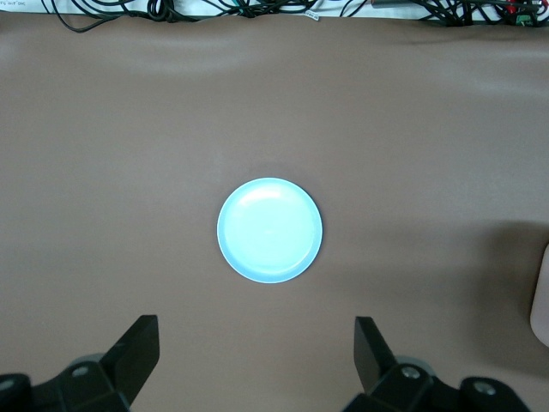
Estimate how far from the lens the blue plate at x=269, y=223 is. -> 59.6 centimetres
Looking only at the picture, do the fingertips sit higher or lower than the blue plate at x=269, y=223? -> lower
